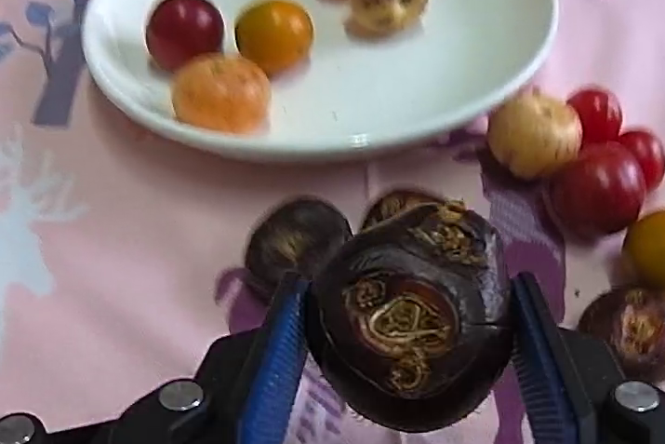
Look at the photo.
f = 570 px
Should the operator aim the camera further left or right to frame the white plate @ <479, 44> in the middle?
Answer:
Right
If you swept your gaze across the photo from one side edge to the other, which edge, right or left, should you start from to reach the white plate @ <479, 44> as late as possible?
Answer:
Left
